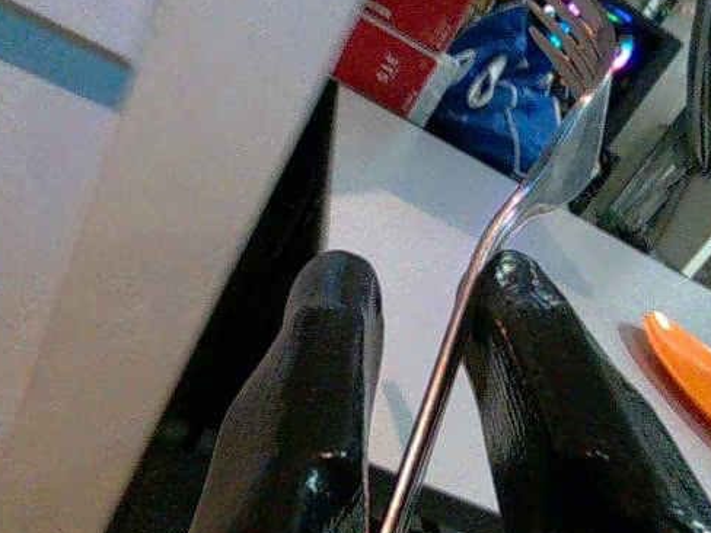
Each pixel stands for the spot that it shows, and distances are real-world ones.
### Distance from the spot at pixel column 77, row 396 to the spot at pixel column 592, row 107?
approx. 43.0 cm

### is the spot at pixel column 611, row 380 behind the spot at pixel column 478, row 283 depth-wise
no

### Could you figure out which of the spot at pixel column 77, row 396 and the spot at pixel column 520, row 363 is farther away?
the spot at pixel column 77, row 396

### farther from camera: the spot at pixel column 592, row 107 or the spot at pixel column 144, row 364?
the spot at pixel column 144, row 364

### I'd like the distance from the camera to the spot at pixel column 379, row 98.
approx. 92.2 cm

